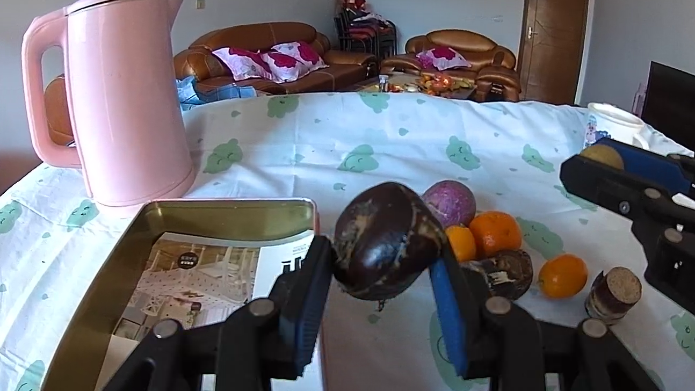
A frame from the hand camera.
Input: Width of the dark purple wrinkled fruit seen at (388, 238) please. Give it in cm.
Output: roughly 3.8 centimeters
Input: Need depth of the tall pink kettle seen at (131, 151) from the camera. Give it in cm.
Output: About 25.8 centimeters from the camera.
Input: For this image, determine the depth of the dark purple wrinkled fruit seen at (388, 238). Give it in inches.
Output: About 3.9 inches.
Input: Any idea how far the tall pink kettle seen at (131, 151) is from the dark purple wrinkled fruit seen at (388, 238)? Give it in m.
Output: Looks like 0.298 meters.
